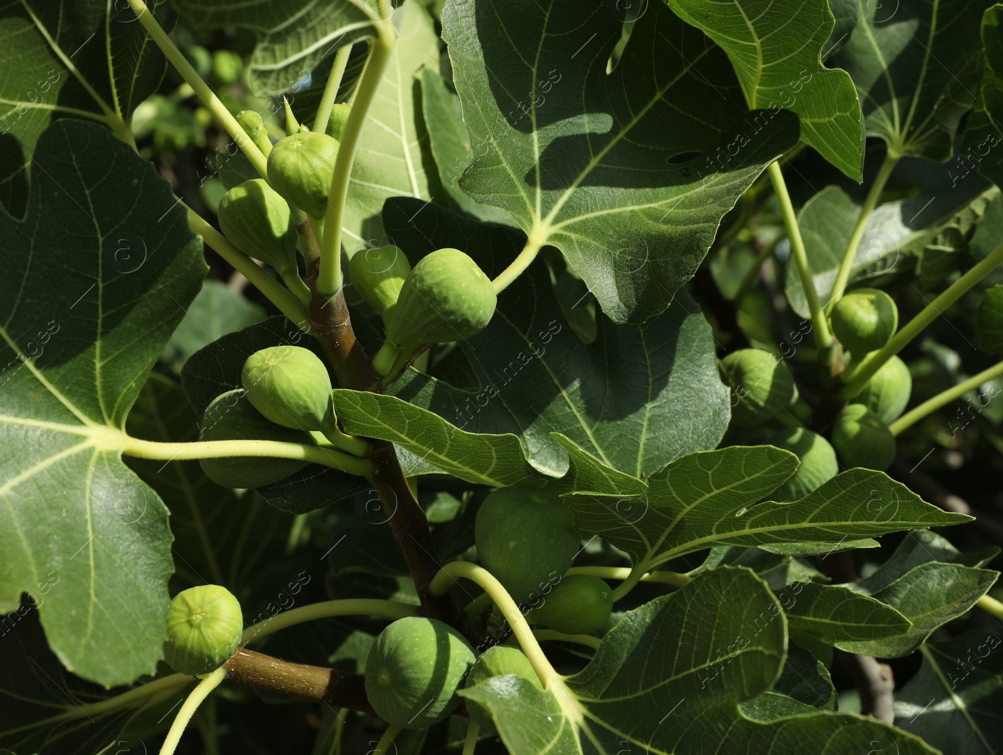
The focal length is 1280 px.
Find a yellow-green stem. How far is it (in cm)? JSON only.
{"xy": [347, 155], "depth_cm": 42.8}
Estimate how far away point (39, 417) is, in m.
0.464
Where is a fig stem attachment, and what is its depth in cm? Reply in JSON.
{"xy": [246, 451], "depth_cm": 45.5}
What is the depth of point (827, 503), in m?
0.457
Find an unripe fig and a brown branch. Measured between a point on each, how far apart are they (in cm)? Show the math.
Unripe fig: at (526, 539), depth: about 46.3 cm
Brown branch: at (298, 680), depth: about 49.1 cm
Offset in the image plane: about 10.4 cm
Depth offset = 49.1 - 46.3 = 2.8 cm
Distance = sqrt(offset in the image plane^2 + depth offset^2) = sqrt(10.4^2 + 2.8^2) = 10.8 cm
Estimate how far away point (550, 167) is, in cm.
53.7
